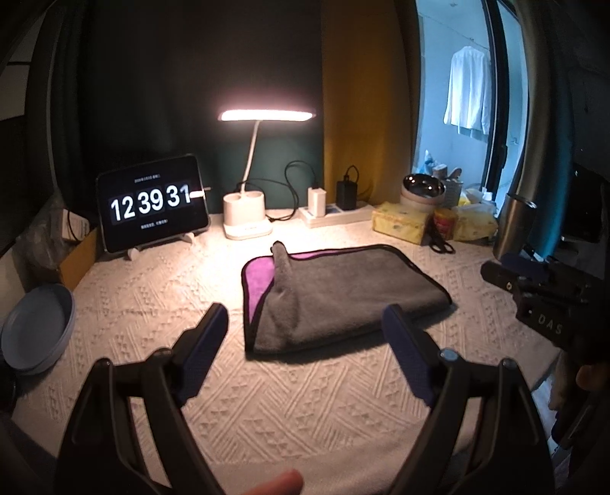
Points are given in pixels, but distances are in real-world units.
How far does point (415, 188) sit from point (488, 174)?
744 millimetres

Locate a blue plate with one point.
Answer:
(35, 328)

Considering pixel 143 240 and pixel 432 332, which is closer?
pixel 432 332

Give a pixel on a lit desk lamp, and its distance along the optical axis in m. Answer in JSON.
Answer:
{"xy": [247, 220], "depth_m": 0.502}

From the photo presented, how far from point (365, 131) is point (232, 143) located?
321mm

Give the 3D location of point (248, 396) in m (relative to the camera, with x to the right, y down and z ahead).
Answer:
(-0.053, 0.149, 0.192)

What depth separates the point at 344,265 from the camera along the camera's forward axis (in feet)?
1.260

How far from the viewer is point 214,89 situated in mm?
396

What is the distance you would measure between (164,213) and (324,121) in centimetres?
42.0

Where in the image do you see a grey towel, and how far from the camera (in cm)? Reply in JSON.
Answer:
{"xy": [342, 293], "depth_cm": 32.3}

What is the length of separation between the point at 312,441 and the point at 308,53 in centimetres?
65.0

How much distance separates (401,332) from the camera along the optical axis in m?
0.088

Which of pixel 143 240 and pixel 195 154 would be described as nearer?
pixel 143 240

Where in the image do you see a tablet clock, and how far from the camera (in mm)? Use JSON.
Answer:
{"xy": [152, 207], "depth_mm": 416}

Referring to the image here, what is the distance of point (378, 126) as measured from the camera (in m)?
0.498

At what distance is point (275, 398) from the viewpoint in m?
0.193

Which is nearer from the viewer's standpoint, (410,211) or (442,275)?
(442,275)

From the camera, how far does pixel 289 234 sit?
1.642ft

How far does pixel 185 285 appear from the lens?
0.334m

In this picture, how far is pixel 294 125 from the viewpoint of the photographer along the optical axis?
479 millimetres

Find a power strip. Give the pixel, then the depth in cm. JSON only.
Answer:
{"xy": [336, 215], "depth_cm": 53.9}

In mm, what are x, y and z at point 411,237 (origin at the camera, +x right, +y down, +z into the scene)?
(233, -20, 463)
